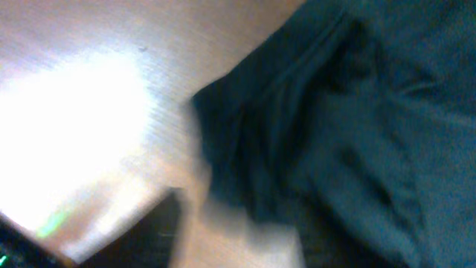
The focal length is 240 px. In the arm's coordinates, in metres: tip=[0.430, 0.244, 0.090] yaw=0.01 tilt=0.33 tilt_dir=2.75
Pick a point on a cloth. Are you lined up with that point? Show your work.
Cloth: at (336, 117)
Where the gripper would land: (275, 142)
Offset right in the image ≈ 0.041 m
Offset up in the image ≈ 0.024 m
Image right, in the arm's axes = (cos(yaw), sin(yaw)) = (cos(0.01), sin(0.01)) = (1.000, 0.010)
Image up, in the arm's axes = (-sin(yaw), cos(yaw)) = (-0.010, 1.000)
Move = offset right × image right + offset up × image up = 0.041 × (1.000, 0.010) + 0.024 × (-0.010, 1.000) = (0.041, 0.024) m
New position = tip + move = (0.430, 0.244) + (0.041, 0.024) = (0.471, 0.268) m
Length of the move = √(0.041² + 0.024²) = 0.048 m
Lined up (within 0.02 m)? 0.048 ≥ 0.02, so no
